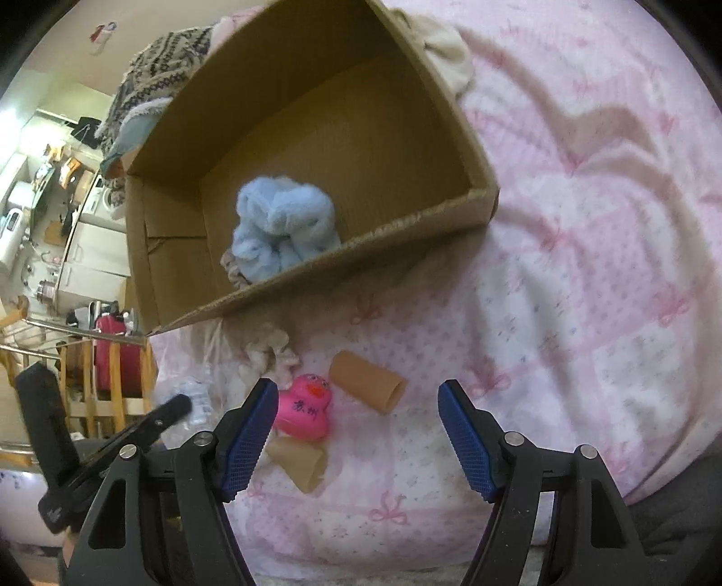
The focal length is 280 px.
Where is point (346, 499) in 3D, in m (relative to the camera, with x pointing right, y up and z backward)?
(-0.008, -0.120, -0.150)

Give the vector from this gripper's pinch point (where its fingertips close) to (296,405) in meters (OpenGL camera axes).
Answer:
(-0.040, -0.021, -0.034)

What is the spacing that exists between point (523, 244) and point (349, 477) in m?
0.178

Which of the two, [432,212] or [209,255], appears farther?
[209,255]

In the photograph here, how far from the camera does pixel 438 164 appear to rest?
16.2 cm

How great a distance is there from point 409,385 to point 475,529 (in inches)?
3.75

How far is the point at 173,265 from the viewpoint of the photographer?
9.45 inches

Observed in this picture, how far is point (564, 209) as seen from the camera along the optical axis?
0.395 ft

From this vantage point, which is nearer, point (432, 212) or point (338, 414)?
point (432, 212)

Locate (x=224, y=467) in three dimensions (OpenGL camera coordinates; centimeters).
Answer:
(-3.9, -4.5, -6.4)

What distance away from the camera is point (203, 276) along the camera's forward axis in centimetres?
27.1

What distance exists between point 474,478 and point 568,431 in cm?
7.1

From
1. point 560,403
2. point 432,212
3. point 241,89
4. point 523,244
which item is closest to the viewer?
point 432,212

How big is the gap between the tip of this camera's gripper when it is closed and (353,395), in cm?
4.3

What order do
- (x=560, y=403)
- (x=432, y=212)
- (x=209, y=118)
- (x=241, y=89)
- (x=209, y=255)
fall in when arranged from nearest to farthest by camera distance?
(x=432, y=212) → (x=560, y=403) → (x=241, y=89) → (x=209, y=118) → (x=209, y=255)

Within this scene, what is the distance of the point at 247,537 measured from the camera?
0.573ft

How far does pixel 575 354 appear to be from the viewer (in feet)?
0.349

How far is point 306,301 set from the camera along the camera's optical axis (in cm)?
21.1

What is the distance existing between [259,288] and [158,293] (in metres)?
0.171

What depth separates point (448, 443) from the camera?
134 millimetres

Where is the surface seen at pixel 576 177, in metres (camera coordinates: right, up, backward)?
(0.150, 0.093, -0.131)

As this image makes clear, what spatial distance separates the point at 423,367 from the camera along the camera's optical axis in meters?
0.155

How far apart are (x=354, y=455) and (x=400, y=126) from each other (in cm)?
23.2

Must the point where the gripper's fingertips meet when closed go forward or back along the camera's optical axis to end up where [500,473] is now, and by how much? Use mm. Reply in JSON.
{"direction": "back", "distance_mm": 67}

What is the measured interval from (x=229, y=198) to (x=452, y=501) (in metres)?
0.321

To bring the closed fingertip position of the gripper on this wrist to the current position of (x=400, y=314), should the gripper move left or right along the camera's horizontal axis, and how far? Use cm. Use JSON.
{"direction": "right", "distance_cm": 2.4}
